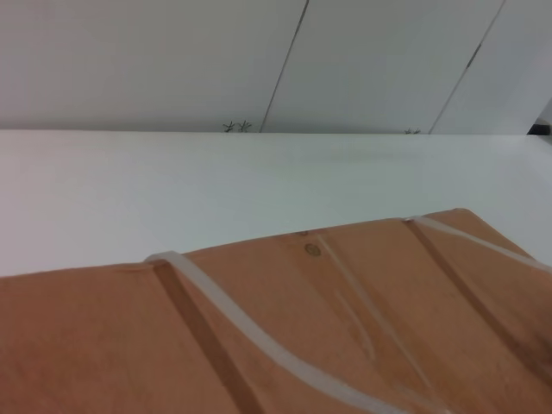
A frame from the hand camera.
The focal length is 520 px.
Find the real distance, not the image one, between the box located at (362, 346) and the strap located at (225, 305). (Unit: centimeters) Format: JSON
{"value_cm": 10.3}

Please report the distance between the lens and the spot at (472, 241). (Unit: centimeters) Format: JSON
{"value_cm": 55.9}

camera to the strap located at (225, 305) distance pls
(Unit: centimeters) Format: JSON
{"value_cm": 36.5}

